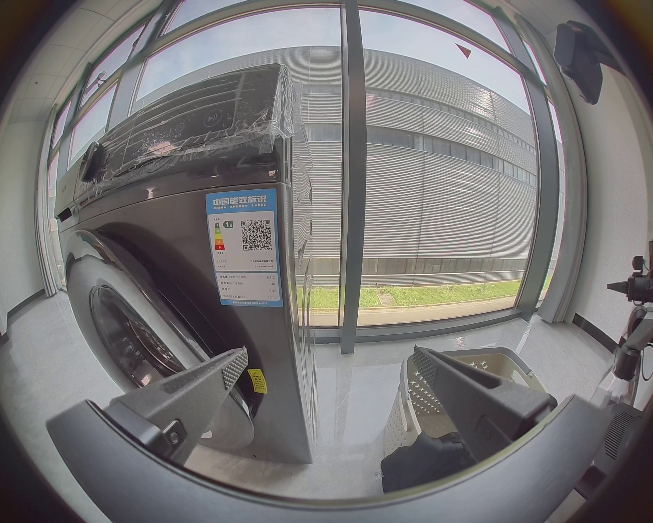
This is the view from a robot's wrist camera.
Prompt: Looking at this photo, what's the depth of the spot at 373,252?
Options: 33.6 inches | 16.4 inches | 68.6 inches | 140.4 inches
Response: 33.6 inches

Prompt: Looking at this photo, what's the depth of the spot at 244,173?
Options: 2.5 inches | 5.1 inches | 1.2 inches
Response: 5.1 inches

Prompt: Looking at this photo, what's the depth of the spot at 468,188?
Options: 17.3 inches | 29.5 inches | 50.6 inches
Response: 29.5 inches

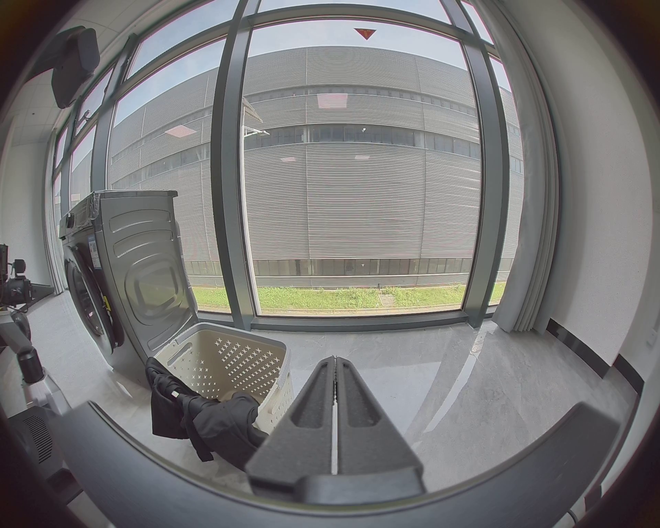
Prompt: Looking at this photo, what's the depth of the basket at 227,358?
Options: 39.3 inches | 21.3 inches
Response: 21.3 inches

Prompt: Looking at this photo, what's the depth of the spot at 450,365?
Options: 27.6 inches | 51.4 inches | 95.7 inches
Response: 27.6 inches

Prompt: Looking at this photo, what's the depth of the spot at 282,383?
Options: 13.7 inches | 28.1 inches
Response: 13.7 inches

